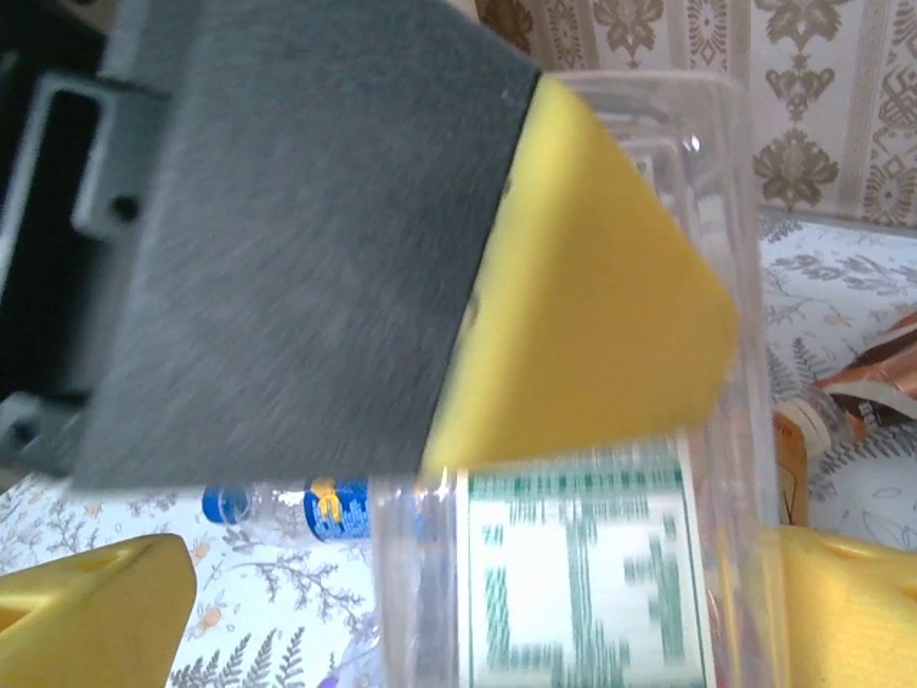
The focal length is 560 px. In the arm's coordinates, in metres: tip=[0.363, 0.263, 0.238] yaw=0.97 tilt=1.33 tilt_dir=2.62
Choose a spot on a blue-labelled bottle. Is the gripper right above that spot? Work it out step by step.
Blue-labelled bottle: pixel (325, 500)
Going straight down, the gripper lands at: (469, 556)
Gap right in the image ≈ -0.137 m
Gap up in the image ≈ 0.147 m
Image right, in the arm's axes = (cos(yaw), sin(yaw)) = (cos(0.97), sin(0.97)) = (0.565, 0.825)
Image up, in the arm's axes = (-sin(yaw), cos(yaw)) = (-0.825, 0.565)
Move = gap right * image right + gap up * image up = -0.137 * (0.565, 0.825) + 0.147 * (-0.825, 0.565) = (-0.199, -0.030) m
New position = tip + move = (0.363, 0.263) + (-0.199, -0.030) = (0.164, 0.233) m
Distance to move = sqrt((-0.199)^2 + (-0.030)^2) = 0.201 m
Lined up (within 0.02 m)? 0.201 >= 0.02, so no
